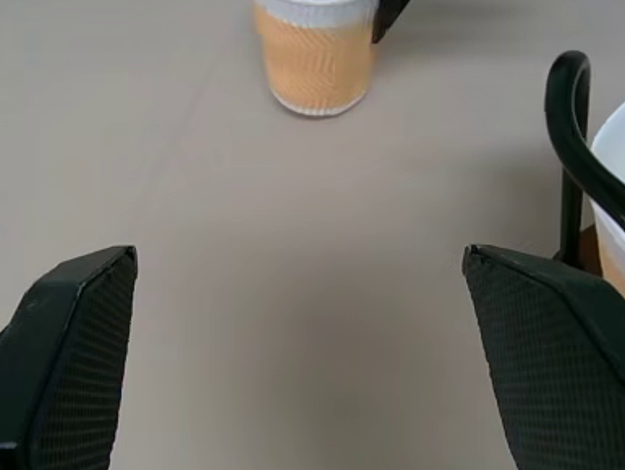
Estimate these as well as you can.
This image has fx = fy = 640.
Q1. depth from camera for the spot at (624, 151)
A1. approximately 21 centimetres

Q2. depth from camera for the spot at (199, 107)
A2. approximately 39 centimetres

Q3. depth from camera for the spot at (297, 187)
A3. approximately 34 centimetres

